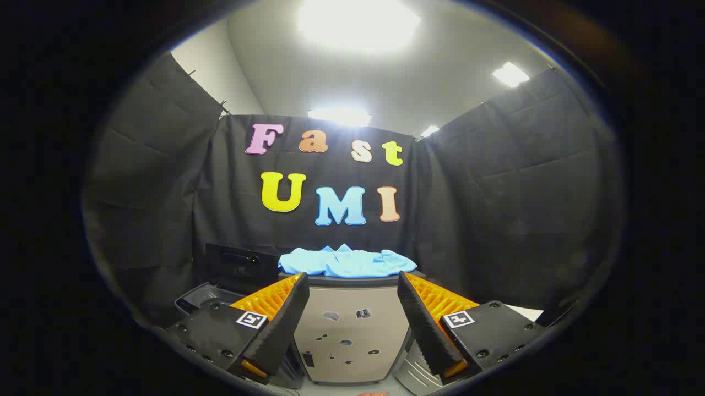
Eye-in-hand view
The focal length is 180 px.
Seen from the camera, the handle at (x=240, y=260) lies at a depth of 0.57m.
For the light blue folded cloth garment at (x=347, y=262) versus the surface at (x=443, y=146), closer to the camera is the light blue folded cloth garment at (x=347, y=262).
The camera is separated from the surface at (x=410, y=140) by 1.61m.
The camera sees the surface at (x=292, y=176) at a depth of 1.24m.
